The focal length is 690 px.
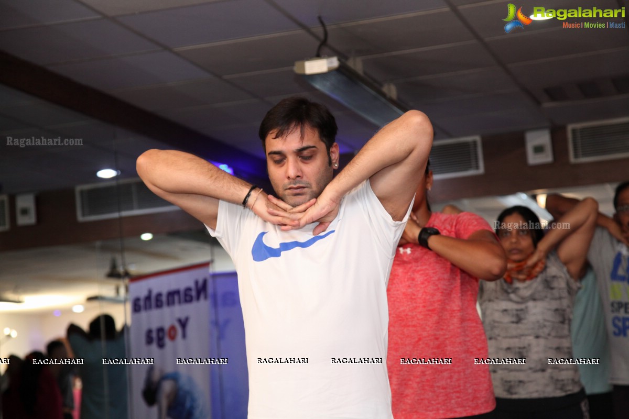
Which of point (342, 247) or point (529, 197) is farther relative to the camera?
point (529, 197)

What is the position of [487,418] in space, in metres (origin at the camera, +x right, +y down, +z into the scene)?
(0.55, 0.66, 2.18)

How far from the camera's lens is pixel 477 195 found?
564cm

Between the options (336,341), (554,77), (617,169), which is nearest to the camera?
(336,341)

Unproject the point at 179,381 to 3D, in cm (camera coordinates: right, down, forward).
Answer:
(-106, 135, 539)

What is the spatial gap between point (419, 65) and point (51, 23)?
2.01 metres

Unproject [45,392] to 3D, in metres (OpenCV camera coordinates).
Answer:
(-1.61, 1.09, 4.12)

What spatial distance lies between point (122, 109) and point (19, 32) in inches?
46.9

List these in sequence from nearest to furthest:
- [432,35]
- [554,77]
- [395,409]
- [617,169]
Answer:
1. [395,409]
2. [432,35]
3. [554,77]
4. [617,169]

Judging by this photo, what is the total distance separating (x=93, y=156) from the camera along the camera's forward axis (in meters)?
4.37

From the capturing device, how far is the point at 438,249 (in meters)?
2.25

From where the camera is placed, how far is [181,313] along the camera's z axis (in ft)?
17.9

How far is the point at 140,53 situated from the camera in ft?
11.7

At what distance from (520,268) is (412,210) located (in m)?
0.88

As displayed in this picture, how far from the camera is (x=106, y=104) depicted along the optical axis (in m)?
4.18

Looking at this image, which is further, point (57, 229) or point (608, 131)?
point (608, 131)

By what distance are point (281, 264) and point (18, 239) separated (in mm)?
2879

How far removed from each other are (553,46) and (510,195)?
77.4 inches

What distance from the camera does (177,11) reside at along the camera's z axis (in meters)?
3.11

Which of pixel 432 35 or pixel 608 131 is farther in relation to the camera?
pixel 608 131

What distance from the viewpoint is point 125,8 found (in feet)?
9.96

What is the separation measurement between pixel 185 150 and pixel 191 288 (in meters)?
1.26

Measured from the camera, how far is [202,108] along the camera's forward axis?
4547mm
